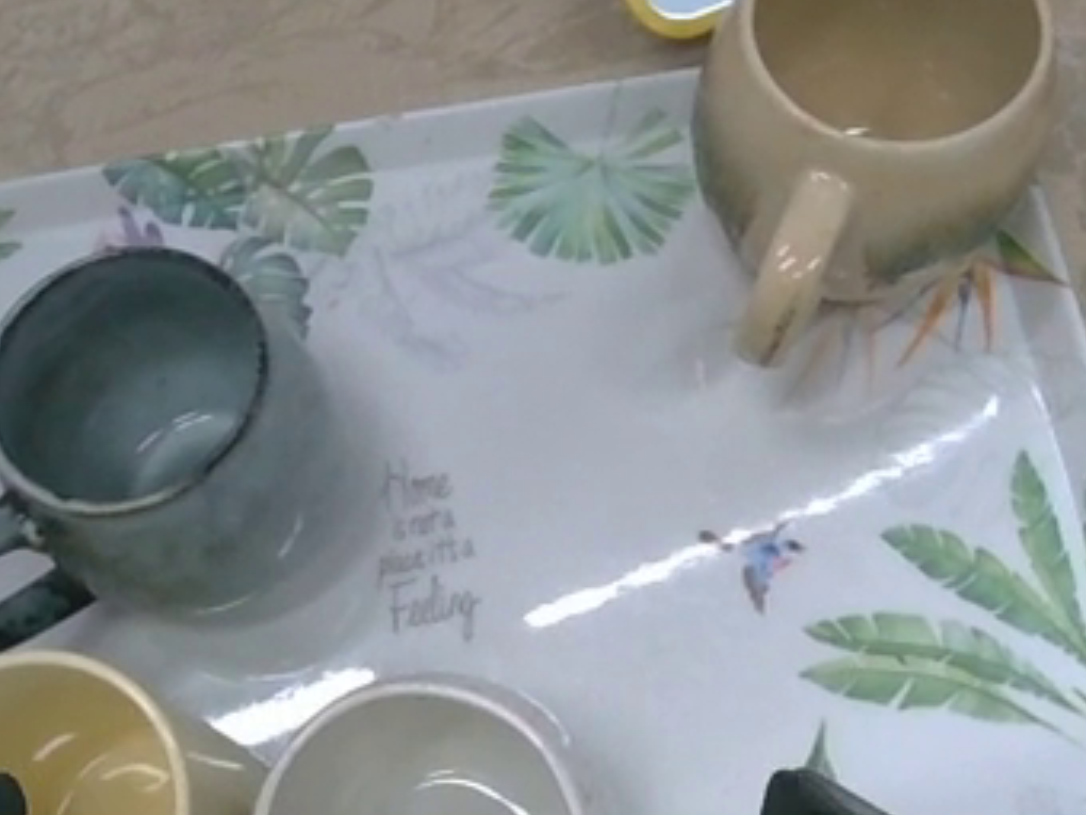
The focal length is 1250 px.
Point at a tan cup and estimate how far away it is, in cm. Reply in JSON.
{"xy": [876, 94], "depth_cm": 40.1}
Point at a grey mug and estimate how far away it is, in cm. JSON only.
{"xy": [116, 365], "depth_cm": 37.6}
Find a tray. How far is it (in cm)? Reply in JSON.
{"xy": [864, 564], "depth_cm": 38.0}
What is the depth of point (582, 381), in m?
0.410
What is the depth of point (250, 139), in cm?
46.5
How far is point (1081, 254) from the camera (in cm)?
41.2
